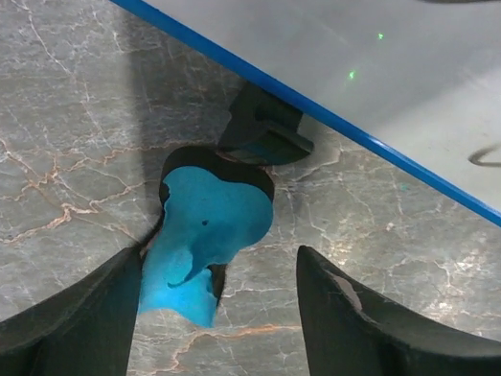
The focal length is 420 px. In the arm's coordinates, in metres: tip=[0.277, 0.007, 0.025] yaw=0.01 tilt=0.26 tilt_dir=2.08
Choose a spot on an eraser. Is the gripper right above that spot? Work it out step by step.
Eraser: at (208, 219)
Going straight down, the gripper lands at: (216, 254)
Gap right in the image ≈ -0.002 m
Gap up in the image ≈ 0.023 m
Image right, in the arm's axes = (cos(yaw), sin(yaw)) = (cos(0.01), sin(0.01)) = (1.000, 0.010)
Image up, in the arm's axes = (-sin(yaw), cos(yaw)) = (-0.010, 1.000)
Move = gap right × image right + gap up × image up = -0.002 × (1.000, 0.010) + 0.023 × (-0.010, 1.000) = (-0.002, 0.023) m
New position = tip + move = (0.277, 0.007) + (-0.002, 0.023) = (0.275, 0.030) m
Length of the move = √((-0.002)² + 0.023²) = 0.023 m
Lined up (within 0.02 m)? 0.023 ≥ 0.02, so no
